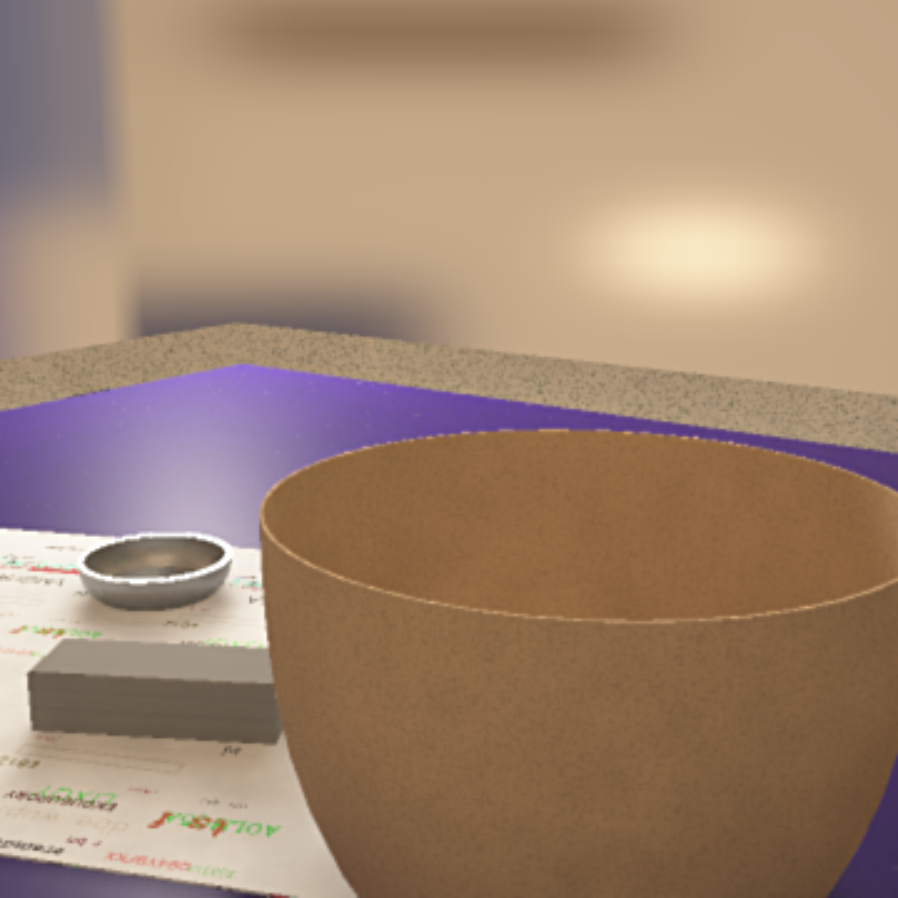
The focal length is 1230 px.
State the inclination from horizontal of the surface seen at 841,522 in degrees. ~89°.
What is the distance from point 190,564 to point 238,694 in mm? ~259 millimetres.
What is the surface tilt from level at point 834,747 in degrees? ~85°.
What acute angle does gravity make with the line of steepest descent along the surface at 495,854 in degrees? ~11°.
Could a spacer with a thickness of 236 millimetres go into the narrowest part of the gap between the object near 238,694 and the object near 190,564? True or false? False.
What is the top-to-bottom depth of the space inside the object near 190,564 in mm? ~20 millimetres.
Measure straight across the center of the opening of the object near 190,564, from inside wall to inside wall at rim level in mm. ~90 millimetres.
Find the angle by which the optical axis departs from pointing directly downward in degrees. ~76°.
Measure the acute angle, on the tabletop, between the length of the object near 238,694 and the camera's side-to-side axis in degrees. ~6°.
